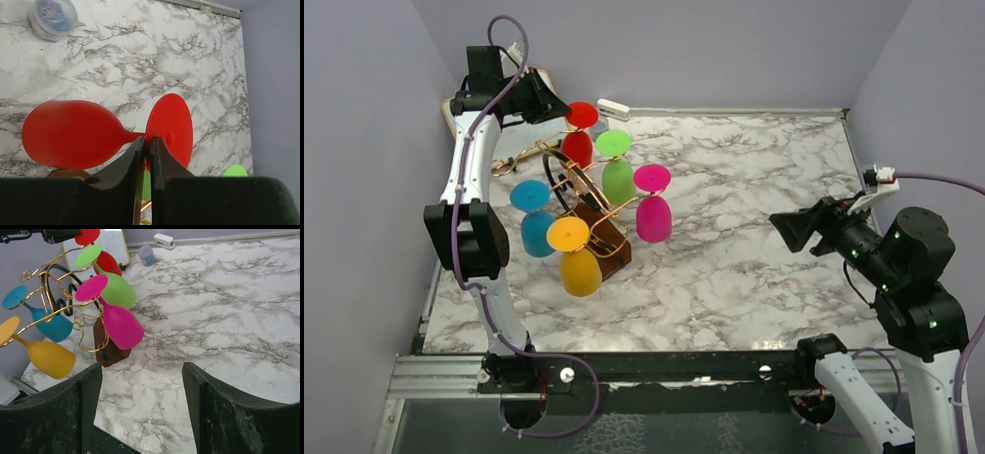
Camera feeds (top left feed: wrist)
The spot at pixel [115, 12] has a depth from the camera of forty-three centimetres.
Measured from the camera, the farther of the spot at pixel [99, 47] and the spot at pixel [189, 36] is the spot at pixel [189, 36].
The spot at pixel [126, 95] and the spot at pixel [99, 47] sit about eleven centimetres from each other.
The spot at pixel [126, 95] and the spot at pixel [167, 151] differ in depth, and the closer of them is the spot at pixel [167, 151].
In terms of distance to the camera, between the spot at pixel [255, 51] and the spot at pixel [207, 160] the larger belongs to the spot at pixel [255, 51].
